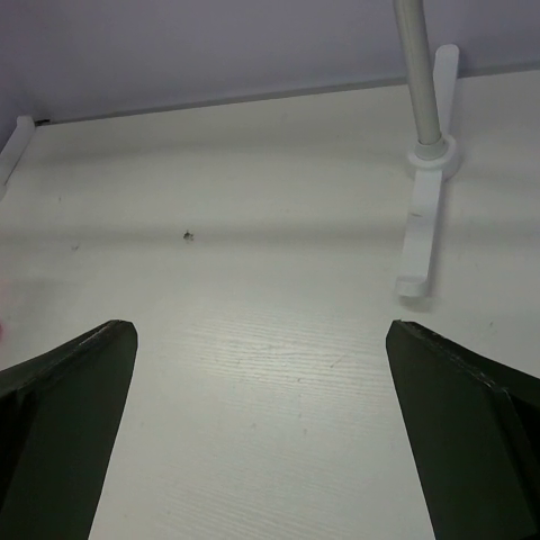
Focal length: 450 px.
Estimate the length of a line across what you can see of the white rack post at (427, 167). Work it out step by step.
Real size ≈ 24.1 cm
Endpoints: (426, 31), (428, 291)
Size in pixels = sqrt((428 - 426)^2 + (291 - 31)^2) = 260 px
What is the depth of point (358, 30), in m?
0.591
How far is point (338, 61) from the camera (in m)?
0.640
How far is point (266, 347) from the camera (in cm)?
47.8
